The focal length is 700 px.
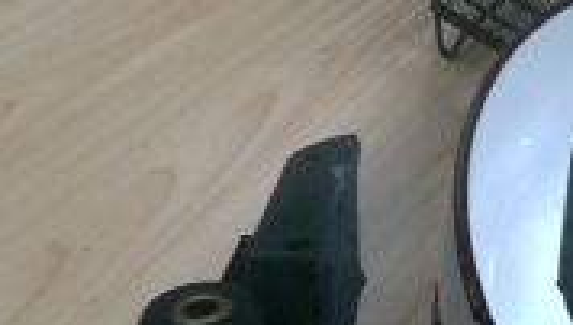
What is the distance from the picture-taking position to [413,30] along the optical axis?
29.2 centimetres

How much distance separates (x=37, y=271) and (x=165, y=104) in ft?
0.247

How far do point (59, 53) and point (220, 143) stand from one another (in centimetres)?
7.7

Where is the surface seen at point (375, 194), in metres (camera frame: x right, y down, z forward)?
(0.031, 0.011, 0.243)

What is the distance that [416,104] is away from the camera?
0.267 metres

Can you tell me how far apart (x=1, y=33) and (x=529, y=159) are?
225 mm

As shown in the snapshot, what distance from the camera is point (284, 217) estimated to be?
8.5 centimetres

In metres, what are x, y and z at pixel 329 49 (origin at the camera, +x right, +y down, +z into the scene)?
(0.019, -0.046, 0.286)

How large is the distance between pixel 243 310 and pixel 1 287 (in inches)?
6.86

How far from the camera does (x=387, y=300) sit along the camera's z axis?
21.8 cm

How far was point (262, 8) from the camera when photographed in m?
0.301

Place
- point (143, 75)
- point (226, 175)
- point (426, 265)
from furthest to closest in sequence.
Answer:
point (143, 75) > point (226, 175) > point (426, 265)

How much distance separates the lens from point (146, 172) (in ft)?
0.822

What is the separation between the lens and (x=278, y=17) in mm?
297

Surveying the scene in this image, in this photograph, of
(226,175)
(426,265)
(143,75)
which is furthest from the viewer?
(143,75)

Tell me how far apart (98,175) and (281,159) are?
0.203 feet

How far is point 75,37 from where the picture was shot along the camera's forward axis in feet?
0.953

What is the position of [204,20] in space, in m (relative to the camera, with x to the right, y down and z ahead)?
(-0.032, -0.058, 0.296)

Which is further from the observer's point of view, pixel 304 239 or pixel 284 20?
pixel 284 20

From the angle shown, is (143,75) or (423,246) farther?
(143,75)

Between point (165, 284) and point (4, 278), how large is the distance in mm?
48

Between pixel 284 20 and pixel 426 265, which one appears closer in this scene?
pixel 426 265

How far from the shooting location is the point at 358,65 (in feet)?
0.919
